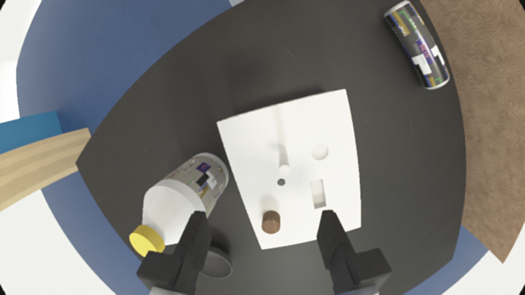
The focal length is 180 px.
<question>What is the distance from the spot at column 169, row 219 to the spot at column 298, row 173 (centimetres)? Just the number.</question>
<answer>13.2</answer>
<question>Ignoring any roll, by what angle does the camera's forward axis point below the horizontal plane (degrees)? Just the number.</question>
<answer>75</answer>
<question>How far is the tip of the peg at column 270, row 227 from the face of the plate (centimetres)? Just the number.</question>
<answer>1.8</answer>
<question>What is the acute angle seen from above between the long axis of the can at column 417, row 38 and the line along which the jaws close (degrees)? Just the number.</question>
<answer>54</answer>
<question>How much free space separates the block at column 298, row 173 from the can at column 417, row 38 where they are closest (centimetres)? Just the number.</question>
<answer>15.1</answer>
